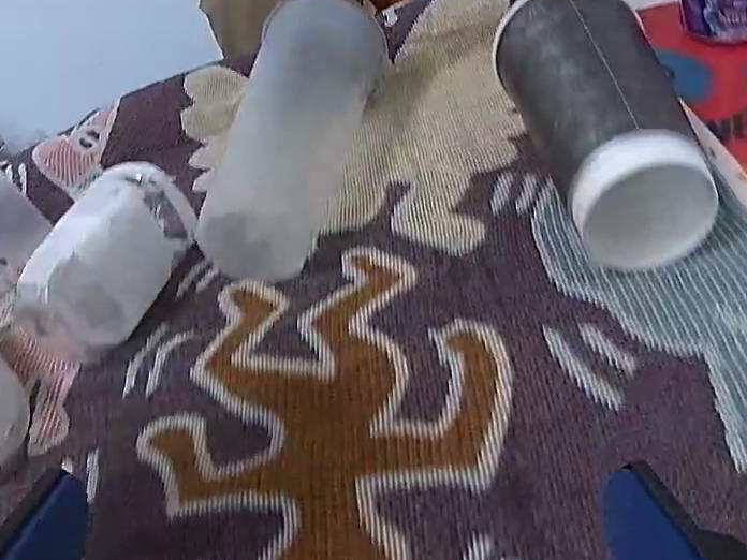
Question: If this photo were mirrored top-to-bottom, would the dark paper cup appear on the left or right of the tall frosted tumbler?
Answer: right

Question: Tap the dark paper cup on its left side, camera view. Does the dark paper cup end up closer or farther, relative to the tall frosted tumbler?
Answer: farther

